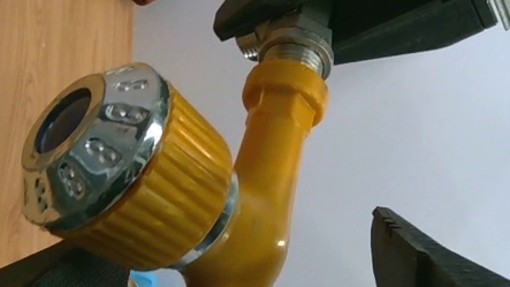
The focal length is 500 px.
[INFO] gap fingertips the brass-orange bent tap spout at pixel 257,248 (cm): 3.0
